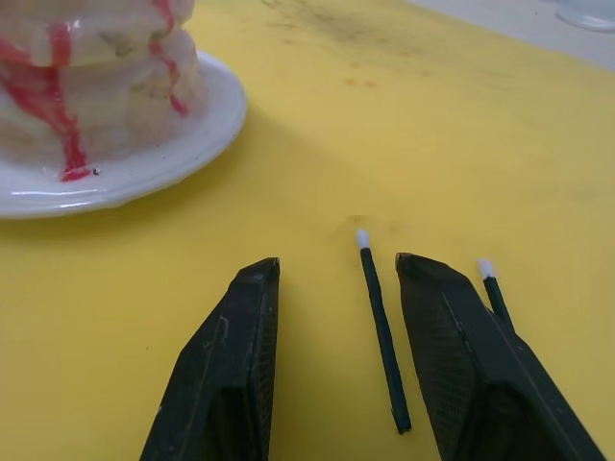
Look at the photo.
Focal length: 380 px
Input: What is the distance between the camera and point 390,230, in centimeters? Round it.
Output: 12
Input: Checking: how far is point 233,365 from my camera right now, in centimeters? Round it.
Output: 6
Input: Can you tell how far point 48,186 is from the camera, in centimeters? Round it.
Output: 10
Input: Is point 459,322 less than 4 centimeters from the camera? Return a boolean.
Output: false
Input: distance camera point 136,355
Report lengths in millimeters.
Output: 89
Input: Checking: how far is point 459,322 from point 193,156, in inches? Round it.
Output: 4
